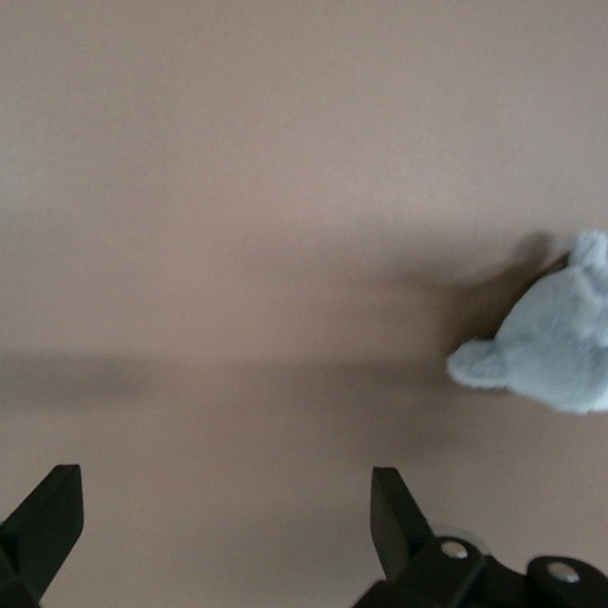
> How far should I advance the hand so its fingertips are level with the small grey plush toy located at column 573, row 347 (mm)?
115 mm forward.
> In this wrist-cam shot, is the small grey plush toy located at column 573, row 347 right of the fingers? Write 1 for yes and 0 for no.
1
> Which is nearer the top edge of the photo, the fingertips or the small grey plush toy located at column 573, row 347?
The small grey plush toy located at column 573, row 347.
